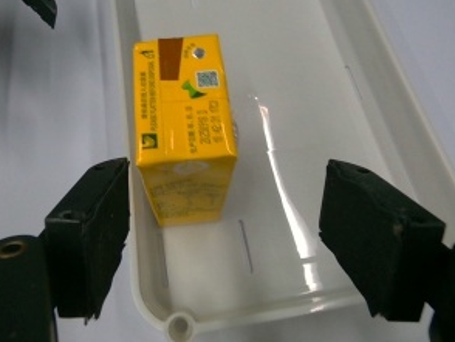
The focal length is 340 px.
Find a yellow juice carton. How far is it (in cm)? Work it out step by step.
Position in the image: (183, 116)
Opposite edges: (137, 134), (233, 126)
Size in the image = √((233 − 137)² + (134 − 126)²) = 96 px
Physical size ≈ 3.9 cm
Distance = focal length × physical size ÷ size in the image = 340 × 3.9 ÷ 96 = 13.8 cm
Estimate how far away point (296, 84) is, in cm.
28.3
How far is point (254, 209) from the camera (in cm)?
23.6
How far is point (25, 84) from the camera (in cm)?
27.9
